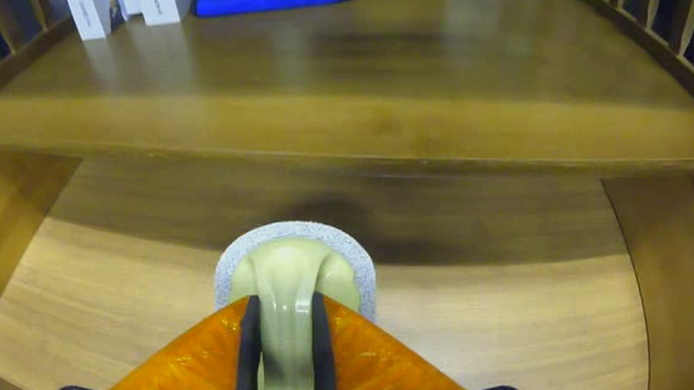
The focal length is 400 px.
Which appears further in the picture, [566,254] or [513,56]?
[566,254]

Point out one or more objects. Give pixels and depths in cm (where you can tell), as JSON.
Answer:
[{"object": "brush", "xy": [286, 299]}, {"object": "open drawer", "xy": [540, 323], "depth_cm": 22.6}]

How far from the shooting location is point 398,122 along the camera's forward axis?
0.580 ft

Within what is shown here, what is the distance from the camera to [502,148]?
0.534ft

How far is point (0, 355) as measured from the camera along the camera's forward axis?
7.26 inches

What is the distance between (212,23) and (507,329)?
0.327 m

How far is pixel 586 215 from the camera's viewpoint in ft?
0.930

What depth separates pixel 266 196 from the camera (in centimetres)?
29.9

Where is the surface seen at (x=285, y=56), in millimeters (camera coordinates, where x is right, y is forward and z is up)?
(-36, 225, 96)

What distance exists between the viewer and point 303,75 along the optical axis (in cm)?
20.8

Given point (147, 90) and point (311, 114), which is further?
point (147, 90)

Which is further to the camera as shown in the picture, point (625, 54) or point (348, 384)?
point (625, 54)

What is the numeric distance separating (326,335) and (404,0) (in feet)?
0.956

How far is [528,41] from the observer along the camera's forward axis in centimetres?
23.5

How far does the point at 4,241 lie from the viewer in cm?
22.7

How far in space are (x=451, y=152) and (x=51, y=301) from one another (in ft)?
0.944

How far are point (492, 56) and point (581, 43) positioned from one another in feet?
0.302

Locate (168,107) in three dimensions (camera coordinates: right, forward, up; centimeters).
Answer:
(-9.5, 19.3, 5.2)
